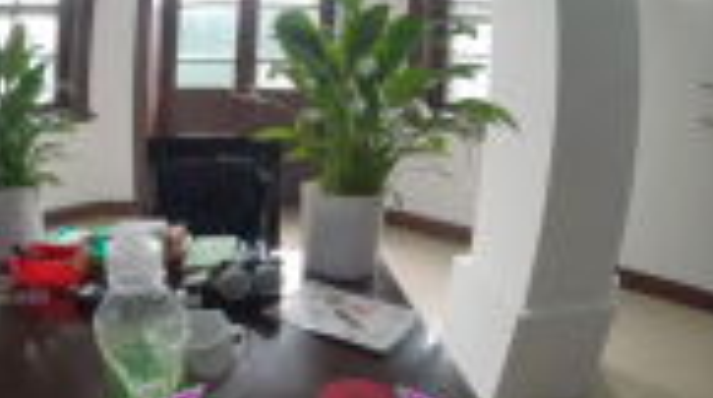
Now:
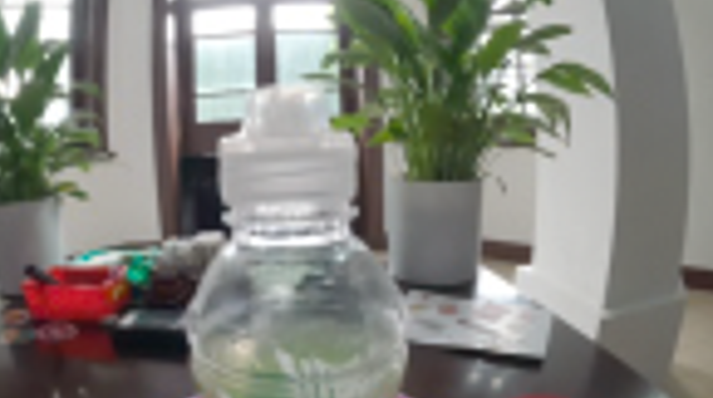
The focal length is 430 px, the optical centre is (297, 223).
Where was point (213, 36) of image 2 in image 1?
[199, 5]
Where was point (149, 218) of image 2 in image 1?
[124, 177]
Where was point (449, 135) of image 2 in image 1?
[355, 156]
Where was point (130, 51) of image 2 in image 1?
[116, 15]
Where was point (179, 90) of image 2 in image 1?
[161, 55]
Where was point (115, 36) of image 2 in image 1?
[103, 0]
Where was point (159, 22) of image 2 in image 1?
out of view
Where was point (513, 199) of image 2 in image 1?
[476, 185]
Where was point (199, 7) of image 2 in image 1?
out of view
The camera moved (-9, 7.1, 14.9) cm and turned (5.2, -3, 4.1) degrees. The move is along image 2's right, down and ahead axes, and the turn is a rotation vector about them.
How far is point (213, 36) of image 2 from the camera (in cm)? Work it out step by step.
Match in image 1: (199, 5)
Lens distortion: too large to triangulate
Depth ≈ 361.2 cm
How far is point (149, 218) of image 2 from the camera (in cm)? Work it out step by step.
Match in image 1: (124, 177)
Lens distortion: too large to triangulate
Depth ≈ 369.7 cm
